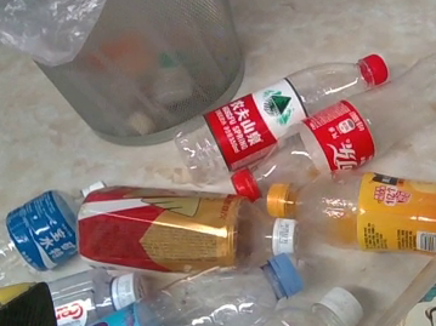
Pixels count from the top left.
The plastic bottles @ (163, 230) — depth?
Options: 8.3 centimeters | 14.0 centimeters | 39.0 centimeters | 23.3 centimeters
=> 39.0 centimeters
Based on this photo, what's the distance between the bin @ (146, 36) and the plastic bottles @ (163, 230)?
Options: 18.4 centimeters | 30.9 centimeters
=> 18.4 centimeters
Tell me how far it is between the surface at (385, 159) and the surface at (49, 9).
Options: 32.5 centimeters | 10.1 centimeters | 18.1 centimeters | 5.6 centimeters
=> 32.5 centimeters
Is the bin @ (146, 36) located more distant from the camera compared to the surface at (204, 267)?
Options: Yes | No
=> Yes
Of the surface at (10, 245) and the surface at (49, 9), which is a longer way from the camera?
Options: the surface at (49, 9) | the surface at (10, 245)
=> the surface at (10, 245)
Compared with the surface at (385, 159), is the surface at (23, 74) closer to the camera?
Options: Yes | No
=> No
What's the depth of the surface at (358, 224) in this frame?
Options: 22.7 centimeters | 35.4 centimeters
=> 35.4 centimeters
